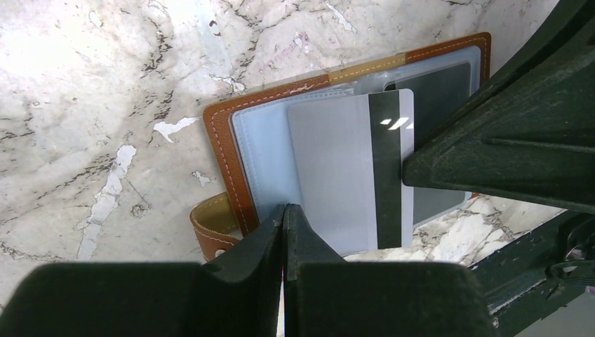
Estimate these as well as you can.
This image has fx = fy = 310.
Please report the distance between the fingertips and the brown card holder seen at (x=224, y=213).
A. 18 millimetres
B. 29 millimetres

B. 29 millimetres

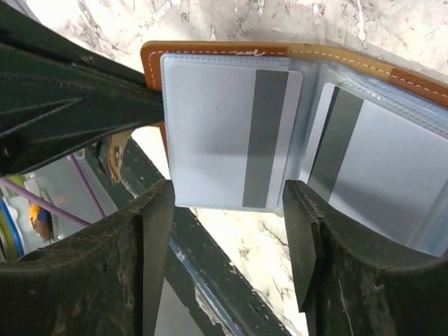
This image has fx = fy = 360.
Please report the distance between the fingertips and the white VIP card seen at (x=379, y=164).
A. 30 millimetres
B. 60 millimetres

B. 60 millimetres

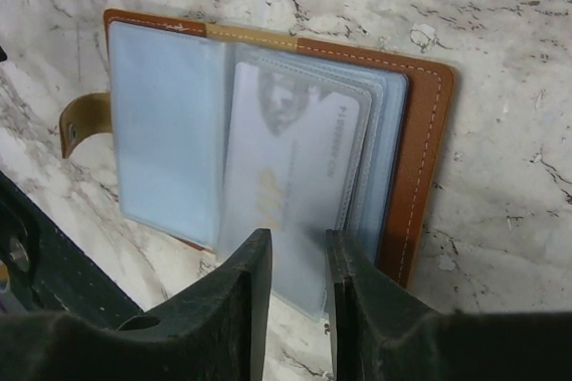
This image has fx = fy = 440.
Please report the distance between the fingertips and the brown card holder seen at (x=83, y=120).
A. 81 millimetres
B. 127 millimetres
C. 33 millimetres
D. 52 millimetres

B. 127 millimetres

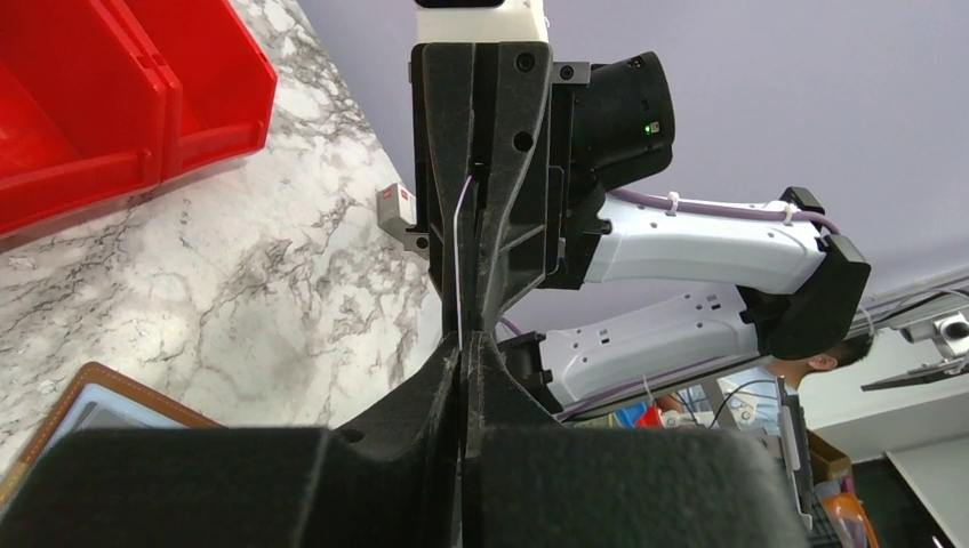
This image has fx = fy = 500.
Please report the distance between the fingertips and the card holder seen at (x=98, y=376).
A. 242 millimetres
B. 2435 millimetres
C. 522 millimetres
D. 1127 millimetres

A. 242 millimetres

